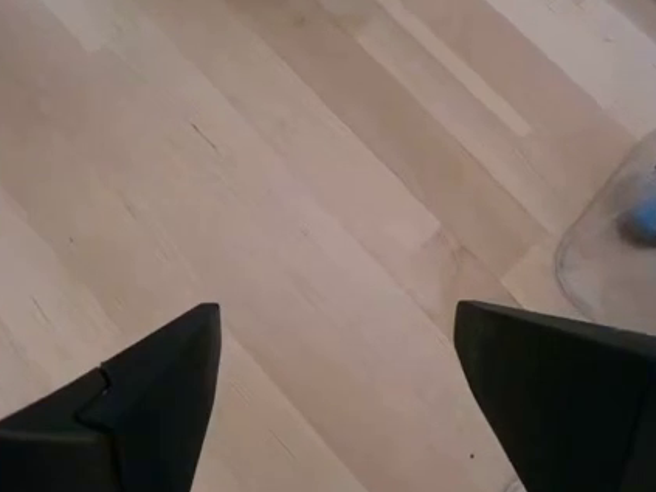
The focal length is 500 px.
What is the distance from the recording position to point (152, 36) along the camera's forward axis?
328 millimetres

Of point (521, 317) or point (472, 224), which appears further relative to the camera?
point (472, 224)

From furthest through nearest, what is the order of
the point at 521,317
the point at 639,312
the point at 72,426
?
the point at 639,312 > the point at 521,317 > the point at 72,426

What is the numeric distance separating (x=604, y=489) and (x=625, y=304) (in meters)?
0.292

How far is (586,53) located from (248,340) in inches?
11.85

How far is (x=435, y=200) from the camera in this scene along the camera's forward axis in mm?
322

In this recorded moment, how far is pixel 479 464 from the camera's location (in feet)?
0.952

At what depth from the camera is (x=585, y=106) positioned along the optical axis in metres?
0.348

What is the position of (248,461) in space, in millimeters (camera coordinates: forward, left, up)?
(277, 44, -119)

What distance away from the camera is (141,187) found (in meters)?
0.305

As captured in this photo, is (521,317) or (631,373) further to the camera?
(521,317)

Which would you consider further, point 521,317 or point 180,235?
point 180,235

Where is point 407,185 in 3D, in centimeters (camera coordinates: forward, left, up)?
(32.3, -4.9, 3.8)

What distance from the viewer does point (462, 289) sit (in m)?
0.312

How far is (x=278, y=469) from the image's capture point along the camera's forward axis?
0.278m

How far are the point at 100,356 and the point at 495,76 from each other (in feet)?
1.012

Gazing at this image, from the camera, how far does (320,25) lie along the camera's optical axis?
13.47 inches

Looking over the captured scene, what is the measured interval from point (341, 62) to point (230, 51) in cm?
7.5

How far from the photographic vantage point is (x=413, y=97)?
33.7 cm

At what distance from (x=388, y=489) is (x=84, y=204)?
0.798 feet

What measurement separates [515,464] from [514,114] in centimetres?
29.7

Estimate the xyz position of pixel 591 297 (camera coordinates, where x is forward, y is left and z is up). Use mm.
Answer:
(319, -161, -31)

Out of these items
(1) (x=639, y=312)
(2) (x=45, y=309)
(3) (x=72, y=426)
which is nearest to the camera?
(3) (x=72, y=426)
